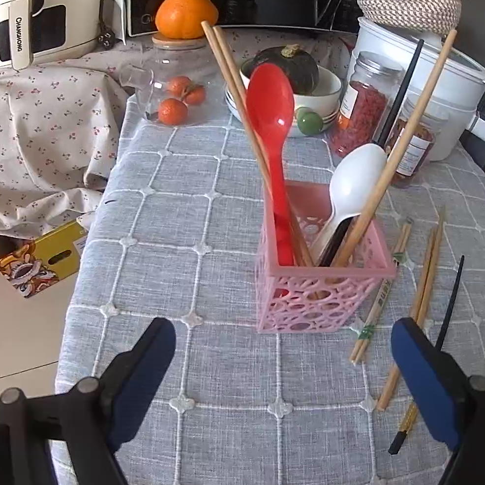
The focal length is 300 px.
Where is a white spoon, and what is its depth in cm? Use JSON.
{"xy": [353, 179], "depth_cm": 18.7}
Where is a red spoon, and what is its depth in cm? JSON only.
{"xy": [269, 97], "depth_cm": 15.3}
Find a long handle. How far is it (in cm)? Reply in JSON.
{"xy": [362, 223], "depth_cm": 19.4}
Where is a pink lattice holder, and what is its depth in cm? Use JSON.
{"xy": [296, 299], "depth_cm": 19.3}
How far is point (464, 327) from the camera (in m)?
0.27
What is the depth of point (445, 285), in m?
0.30
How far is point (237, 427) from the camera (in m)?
0.19
